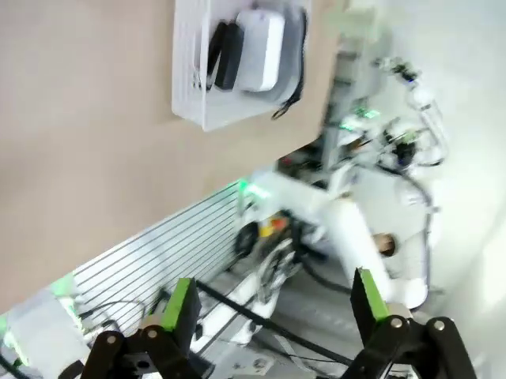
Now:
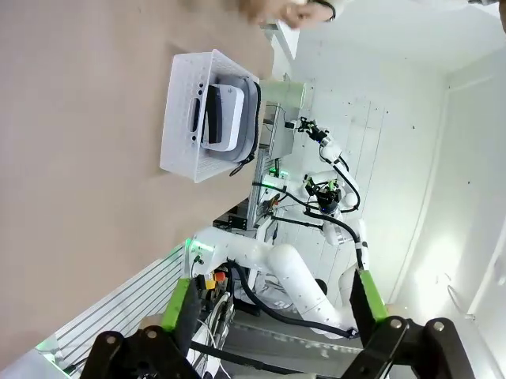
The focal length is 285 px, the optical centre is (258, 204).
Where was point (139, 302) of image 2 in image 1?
[179, 247]
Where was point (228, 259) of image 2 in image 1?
[283, 208]
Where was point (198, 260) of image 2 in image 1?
[251, 206]
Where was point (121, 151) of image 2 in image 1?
[112, 100]
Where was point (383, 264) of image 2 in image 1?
[462, 227]
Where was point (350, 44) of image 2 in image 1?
out of view
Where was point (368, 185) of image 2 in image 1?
[456, 139]
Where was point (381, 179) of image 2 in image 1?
[469, 135]
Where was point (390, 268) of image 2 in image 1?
[467, 232]
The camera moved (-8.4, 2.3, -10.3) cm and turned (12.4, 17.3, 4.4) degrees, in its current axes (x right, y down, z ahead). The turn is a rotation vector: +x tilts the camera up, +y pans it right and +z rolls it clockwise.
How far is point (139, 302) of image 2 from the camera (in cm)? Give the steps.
In image 1: (179, 247)
Lens distortion: too large to triangulate
Depth ≈ 74.6 cm
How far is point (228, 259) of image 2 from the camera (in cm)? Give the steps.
In image 1: (283, 208)
Lens distortion: small
Without the rotation = (283, 208) rotated by (-12.4, -17.3, -4.4) degrees = (198, 273)
Parallax in x = 198 − 228 = -30 px
Pixels from centre = 198 − 258 = -60 px
Depth = (focal length × move right − pixels from centre × move ahead) / parallax = (285 × (-8.4) − (-60) × (-10.3)) / (-30) = (-2394 − 618) / (-30) = -3012 / (-30) = 100.4 cm
